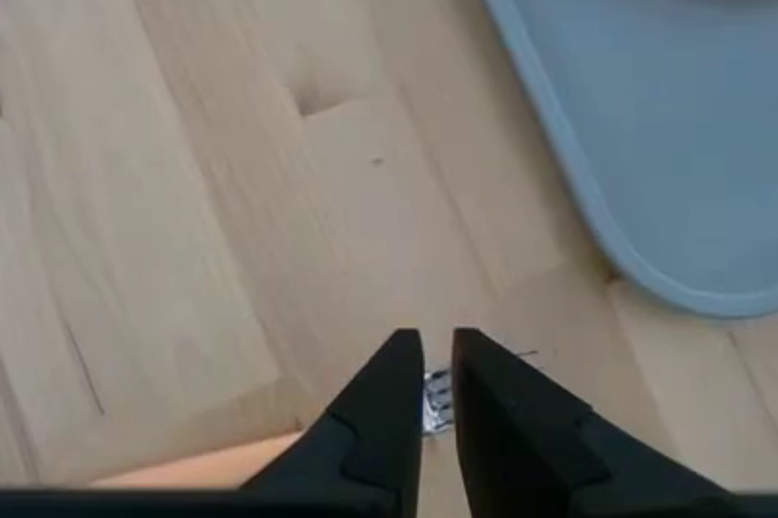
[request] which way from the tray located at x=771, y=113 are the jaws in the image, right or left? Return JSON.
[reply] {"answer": "left"}
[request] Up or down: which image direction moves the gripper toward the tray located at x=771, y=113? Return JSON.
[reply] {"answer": "up"}
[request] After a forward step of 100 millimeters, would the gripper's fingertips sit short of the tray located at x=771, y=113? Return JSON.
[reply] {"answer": true}
